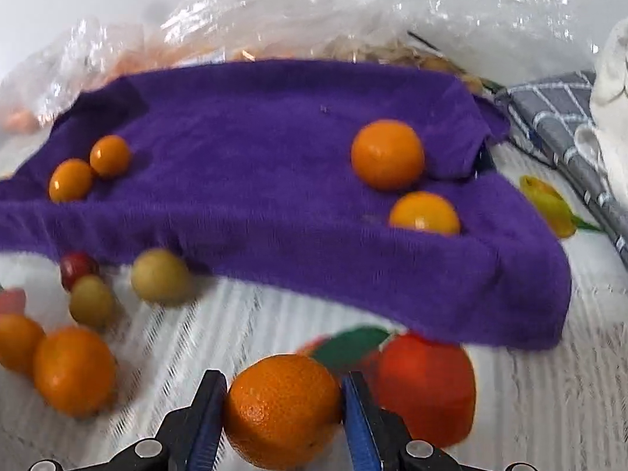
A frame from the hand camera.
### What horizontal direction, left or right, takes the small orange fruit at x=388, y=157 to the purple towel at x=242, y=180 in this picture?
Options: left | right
left

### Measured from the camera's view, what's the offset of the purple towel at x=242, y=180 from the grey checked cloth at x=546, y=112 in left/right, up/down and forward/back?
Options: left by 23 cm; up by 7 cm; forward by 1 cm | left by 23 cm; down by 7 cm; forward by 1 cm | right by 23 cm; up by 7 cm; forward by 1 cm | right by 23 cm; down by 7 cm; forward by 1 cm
left by 23 cm; down by 7 cm; forward by 1 cm

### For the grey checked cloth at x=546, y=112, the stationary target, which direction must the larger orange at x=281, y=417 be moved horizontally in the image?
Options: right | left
right

